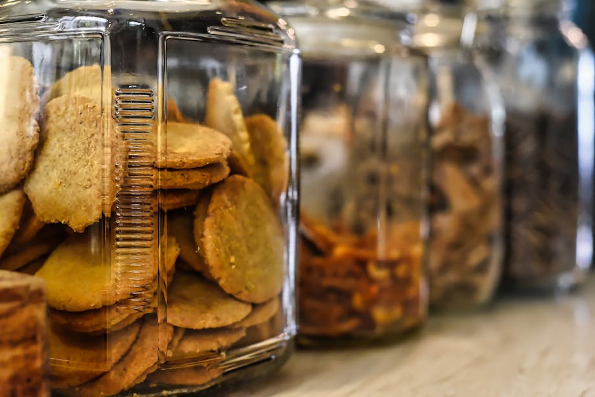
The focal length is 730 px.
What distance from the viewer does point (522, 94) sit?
3.16 feet

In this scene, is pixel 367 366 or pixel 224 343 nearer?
pixel 224 343

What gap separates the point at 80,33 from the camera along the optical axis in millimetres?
485

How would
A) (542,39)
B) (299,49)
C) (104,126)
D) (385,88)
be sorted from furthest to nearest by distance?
1. (542,39)
2. (385,88)
3. (299,49)
4. (104,126)

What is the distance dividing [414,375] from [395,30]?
1.10ft

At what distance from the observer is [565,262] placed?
0.99 meters

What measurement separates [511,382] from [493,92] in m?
0.41

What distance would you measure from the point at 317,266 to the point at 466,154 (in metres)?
0.27

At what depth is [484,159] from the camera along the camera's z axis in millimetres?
863

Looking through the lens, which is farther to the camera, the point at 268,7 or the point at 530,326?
the point at 530,326

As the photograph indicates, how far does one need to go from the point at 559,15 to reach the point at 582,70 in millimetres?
81

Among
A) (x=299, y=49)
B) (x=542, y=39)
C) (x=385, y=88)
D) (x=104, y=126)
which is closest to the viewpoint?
(x=104, y=126)

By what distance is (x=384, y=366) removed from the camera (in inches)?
26.0

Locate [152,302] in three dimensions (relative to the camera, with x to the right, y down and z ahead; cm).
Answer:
(-10, 7, 49)

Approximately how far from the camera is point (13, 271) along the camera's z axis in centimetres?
48

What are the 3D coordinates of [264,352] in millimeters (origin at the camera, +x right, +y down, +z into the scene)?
(-25, 120, 568)

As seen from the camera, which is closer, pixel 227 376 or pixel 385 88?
pixel 227 376

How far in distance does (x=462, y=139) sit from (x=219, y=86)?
40 cm

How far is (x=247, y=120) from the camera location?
550mm

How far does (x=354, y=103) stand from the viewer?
716 millimetres

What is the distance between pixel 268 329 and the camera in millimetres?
570

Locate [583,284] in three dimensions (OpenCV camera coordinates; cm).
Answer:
(44, 13, 112)

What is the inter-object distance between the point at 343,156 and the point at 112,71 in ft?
0.95
